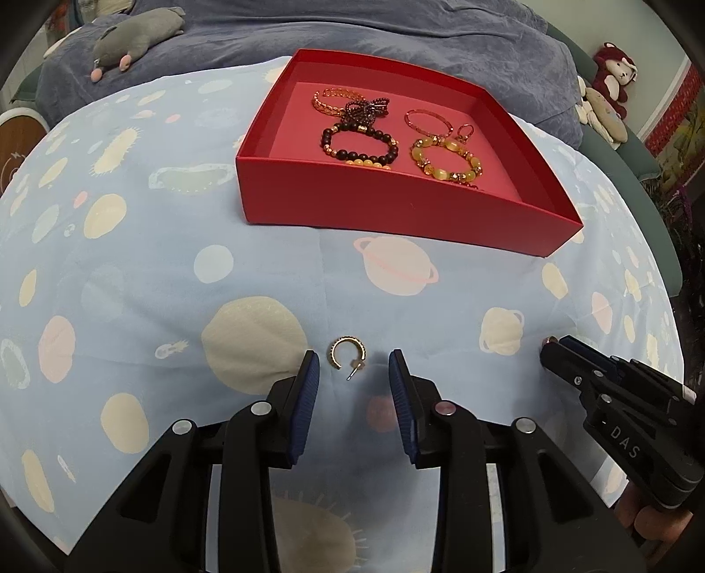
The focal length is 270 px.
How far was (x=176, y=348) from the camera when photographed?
0.372 feet

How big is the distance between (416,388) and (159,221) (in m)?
0.18

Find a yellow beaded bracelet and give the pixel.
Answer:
(445, 161)

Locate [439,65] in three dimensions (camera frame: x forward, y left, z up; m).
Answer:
(0.606, -0.268, 0.688)

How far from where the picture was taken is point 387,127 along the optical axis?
0.23 m

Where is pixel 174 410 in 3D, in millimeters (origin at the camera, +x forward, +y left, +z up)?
(100, 87, -60)

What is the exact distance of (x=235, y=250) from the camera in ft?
0.47

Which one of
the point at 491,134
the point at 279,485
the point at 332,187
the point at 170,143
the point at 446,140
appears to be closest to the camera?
the point at 279,485

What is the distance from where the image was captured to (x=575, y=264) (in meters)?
0.20

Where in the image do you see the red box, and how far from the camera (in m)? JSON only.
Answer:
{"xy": [397, 212], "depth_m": 0.149}

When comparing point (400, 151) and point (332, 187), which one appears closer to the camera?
point (332, 187)

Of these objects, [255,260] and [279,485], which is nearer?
[279,485]

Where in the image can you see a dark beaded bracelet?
(360,146)

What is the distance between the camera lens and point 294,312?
5.31 inches

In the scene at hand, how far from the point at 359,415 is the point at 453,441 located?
6.5cm

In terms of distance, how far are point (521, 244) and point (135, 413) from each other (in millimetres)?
270

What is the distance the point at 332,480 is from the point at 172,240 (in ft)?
0.52

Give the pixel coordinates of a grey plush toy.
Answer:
(136, 39)

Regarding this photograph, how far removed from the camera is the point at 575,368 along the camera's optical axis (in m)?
0.12

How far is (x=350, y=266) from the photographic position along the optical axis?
0.15 meters

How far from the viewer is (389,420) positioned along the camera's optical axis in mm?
119
